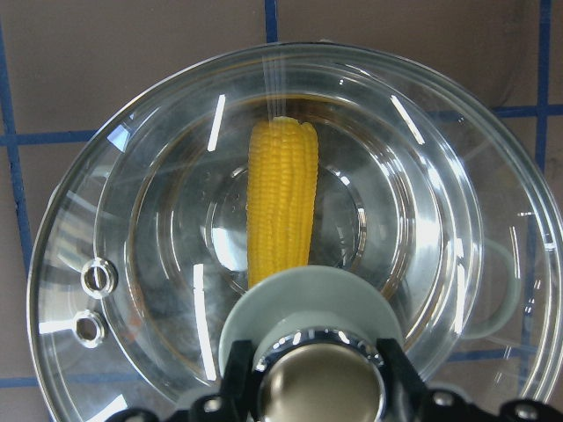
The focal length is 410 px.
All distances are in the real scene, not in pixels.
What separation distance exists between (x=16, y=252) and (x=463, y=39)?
1.494 ft

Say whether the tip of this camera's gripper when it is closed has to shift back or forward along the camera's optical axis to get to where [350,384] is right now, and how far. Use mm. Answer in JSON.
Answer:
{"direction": "back", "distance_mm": 35}

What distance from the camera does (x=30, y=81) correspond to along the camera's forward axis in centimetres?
35.8

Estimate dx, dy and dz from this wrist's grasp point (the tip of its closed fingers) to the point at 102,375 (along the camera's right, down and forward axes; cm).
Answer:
(-10.1, 2.2, 4.0)

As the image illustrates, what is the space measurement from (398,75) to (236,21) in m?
0.217

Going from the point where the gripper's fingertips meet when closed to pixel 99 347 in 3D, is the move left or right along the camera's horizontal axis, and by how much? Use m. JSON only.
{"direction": "left", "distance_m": 0.103}

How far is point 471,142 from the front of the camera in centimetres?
19.6

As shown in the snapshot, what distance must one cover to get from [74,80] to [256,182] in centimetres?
20.4

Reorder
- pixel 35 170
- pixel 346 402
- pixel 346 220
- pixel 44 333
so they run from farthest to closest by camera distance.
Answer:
pixel 35 170
pixel 346 220
pixel 44 333
pixel 346 402

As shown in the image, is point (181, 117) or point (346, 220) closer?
point (181, 117)

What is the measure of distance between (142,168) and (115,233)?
3.8cm

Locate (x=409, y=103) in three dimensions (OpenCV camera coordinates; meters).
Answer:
(0.060, -0.052, 0.200)

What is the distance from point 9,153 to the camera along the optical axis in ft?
1.210

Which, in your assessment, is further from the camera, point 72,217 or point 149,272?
point 149,272

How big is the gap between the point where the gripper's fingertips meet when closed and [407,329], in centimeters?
13.1

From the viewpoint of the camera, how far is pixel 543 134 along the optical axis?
37.2 centimetres

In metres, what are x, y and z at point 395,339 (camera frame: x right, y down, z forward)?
(0.040, 0.049, 0.150)

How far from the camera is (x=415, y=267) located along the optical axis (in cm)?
27.4

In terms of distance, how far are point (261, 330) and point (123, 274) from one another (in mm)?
115

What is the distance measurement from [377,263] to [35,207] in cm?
31.4

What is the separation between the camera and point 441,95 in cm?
18.5

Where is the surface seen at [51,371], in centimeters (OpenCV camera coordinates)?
(-10.3, 7.2, 17.8)

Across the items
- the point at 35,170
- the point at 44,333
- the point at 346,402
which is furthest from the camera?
the point at 35,170

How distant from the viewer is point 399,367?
13.1 centimetres

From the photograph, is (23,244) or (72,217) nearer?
(72,217)

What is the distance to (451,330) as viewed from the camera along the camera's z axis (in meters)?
0.242

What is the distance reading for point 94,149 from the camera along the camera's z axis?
7.09 inches
